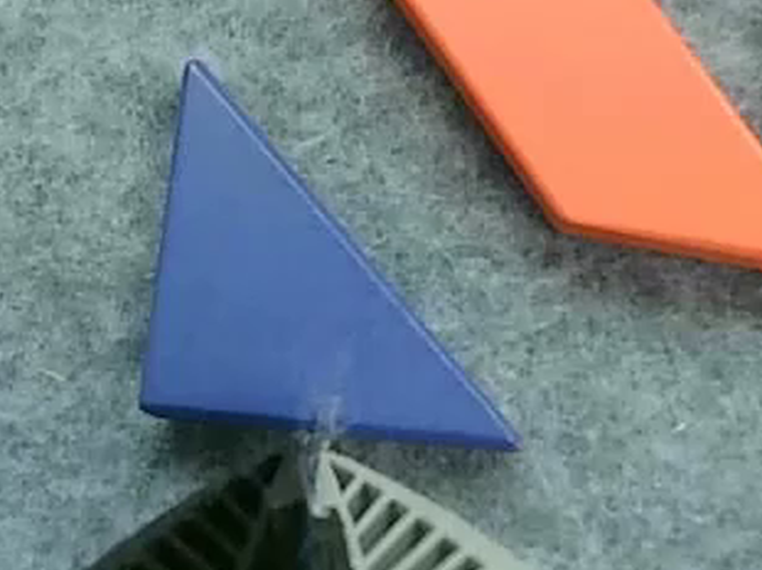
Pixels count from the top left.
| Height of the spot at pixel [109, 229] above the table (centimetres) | 0.0 |
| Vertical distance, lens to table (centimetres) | 14.0 |
